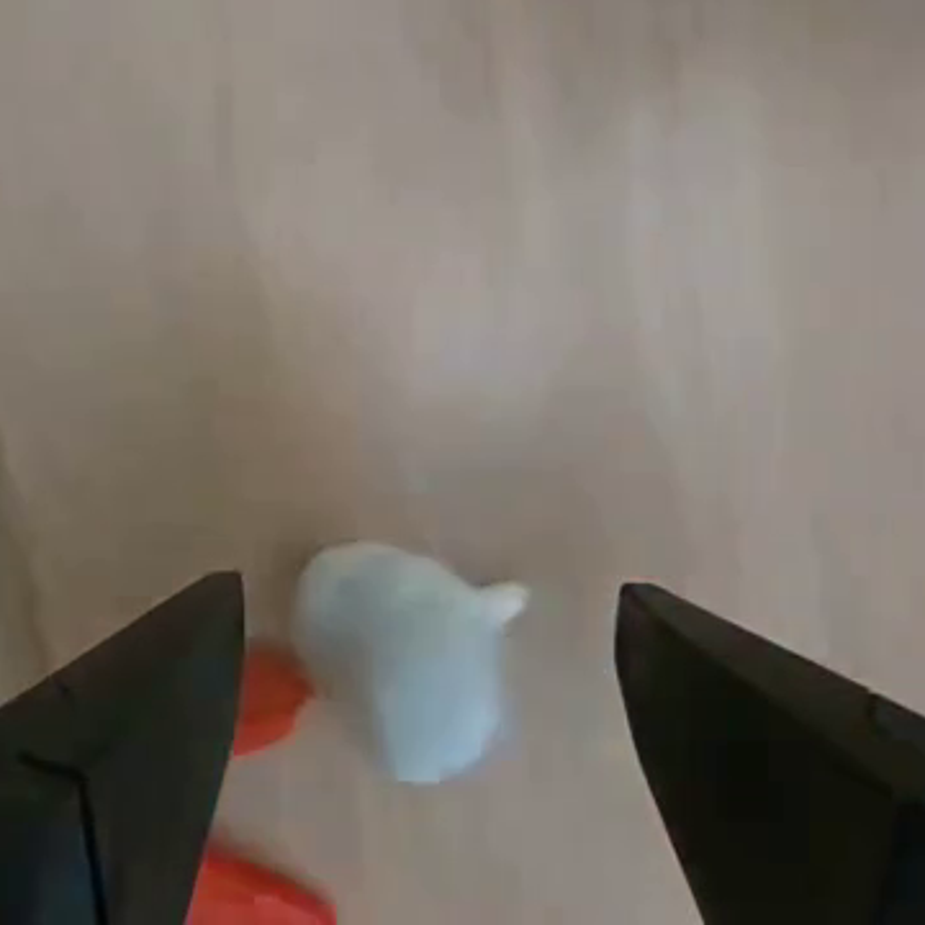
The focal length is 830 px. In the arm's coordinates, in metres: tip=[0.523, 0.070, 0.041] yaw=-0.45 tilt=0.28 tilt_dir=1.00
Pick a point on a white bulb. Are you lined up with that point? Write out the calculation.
White bulb: at (409, 659)
Where the gripper would land: (425, 573)
Offset right in the image ≈ -0.002 m
Offset up in the image ≈ -0.011 m
Image right, in the arm's axes = (cos(yaw), sin(yaw)) = (cos(-0.45), sin(-0.45)) = (0.900, -0.435)
Image up, in the arm's axes = (-sin(yaw), cos(yaw)) = (0.435, 0.900)
Move = offset right × image right + offset up × image up = -0.002 × (0.900, -0.435) + (-0.011) × (0.435, 0.900) = (-0.007, -0.009) m
Target = tip + move = (0.523, 0.070) + (-0.007, -0.009) = (0.516, 0.061) m
Length of the move = √((-0.007)² + (-0.009)²) = 0.011 m
Lined up (within 0.02 m)? 0.011 < 0.02, so yes
